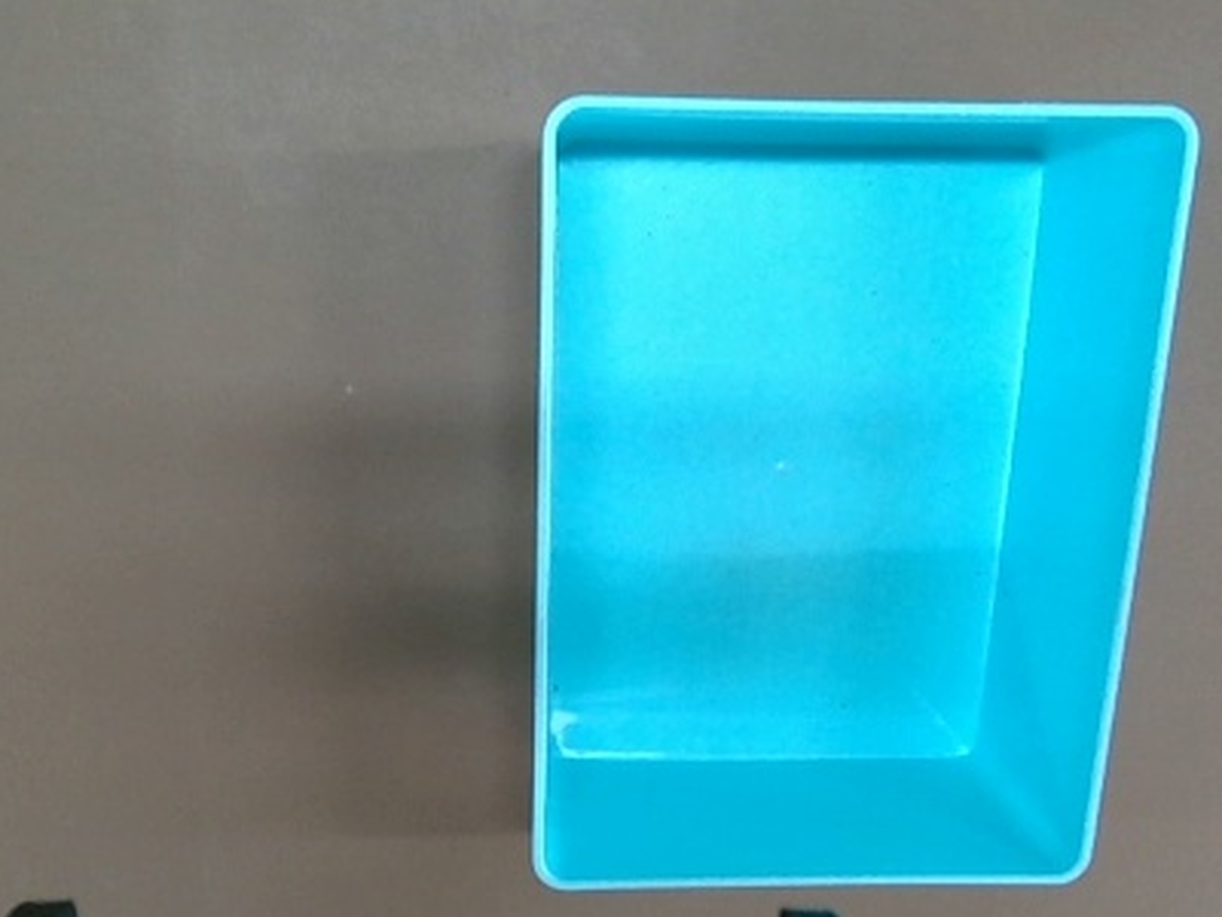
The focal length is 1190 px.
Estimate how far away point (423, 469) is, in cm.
55.6
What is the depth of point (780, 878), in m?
0.500
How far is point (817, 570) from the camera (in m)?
0.574
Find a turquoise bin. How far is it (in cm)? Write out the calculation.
Position in the image: (859, 334)
Opposite edges: (538, 492), (1143, 500)
Size in pixels = sqrt((1143 - 538)^2 + (500 - 492)^2) = 605 px
Actual size: about 25.7 cm
Depth = focal length * actual size / size in pixels = 1190 * 25.7 / 605 = 50.6 cm
